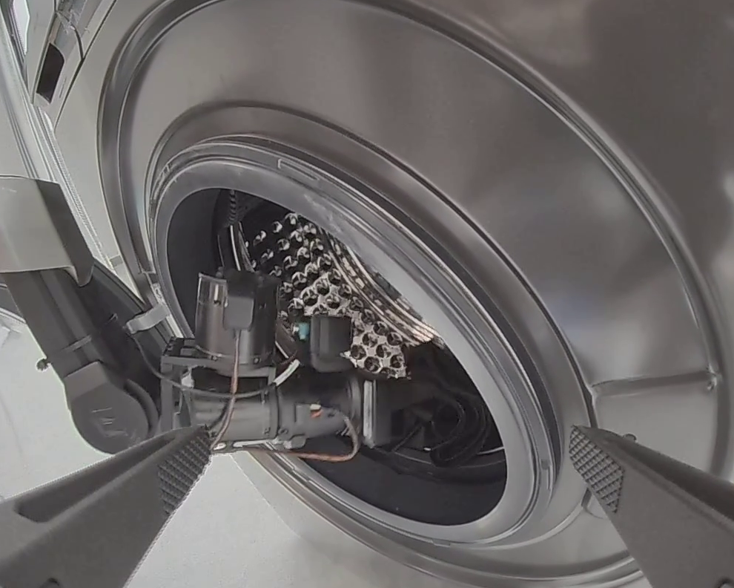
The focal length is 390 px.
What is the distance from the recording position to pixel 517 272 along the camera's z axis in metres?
0.118

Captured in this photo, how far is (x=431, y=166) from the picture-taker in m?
0.112

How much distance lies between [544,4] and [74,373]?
0.997 ft

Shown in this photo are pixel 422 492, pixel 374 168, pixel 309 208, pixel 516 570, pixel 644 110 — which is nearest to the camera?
pixel 644 110

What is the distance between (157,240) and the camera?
0.272 meters

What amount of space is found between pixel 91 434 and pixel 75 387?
0.119ft

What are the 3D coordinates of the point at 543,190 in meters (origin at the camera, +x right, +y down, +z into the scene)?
(0.047, -0.027, 0.094)

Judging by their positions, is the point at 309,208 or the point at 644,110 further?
the point at 309,208

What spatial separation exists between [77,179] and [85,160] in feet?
0.213

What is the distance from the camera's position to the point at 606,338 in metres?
0.109

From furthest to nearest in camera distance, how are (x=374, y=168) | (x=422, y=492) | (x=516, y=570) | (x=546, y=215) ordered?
(x=422, y=492), (x=516, y=570), (x=374, y=168), (x=546, y=215)

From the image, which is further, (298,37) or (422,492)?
(422,492)

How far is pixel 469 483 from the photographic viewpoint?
0.291 meters

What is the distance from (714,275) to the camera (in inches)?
2.92

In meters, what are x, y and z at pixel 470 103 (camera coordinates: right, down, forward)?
(0.027, -0.049, 0.090)

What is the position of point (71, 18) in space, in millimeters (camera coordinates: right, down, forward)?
(-193, -167, 170)

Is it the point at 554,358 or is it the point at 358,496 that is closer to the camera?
the point at 554,358

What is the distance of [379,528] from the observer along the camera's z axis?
34.1cm

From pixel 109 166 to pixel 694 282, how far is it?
13.86 inches

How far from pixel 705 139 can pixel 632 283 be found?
1.70 inches

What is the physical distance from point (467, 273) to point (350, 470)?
0.963 feet

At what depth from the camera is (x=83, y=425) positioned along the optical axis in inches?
9.00

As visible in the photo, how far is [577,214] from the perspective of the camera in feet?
0.299
